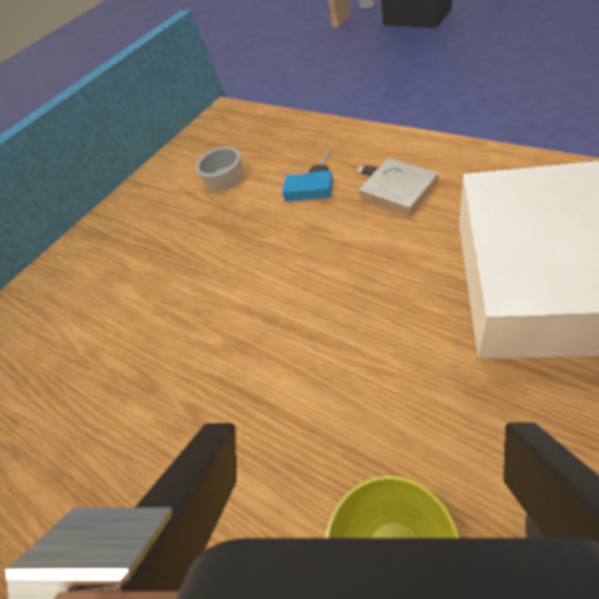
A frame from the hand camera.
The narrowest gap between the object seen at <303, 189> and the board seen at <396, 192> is 1.5 inches.
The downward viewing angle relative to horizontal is 51°.
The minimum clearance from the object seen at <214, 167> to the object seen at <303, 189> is 2.7 inches.
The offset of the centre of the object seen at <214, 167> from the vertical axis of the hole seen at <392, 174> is 9.2 inches.
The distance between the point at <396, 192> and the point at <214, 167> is 10.6 inches.
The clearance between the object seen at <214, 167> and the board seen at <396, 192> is 6.8 inches.
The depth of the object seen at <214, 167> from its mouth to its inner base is 1.0 inches.
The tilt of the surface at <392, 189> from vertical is 89°.
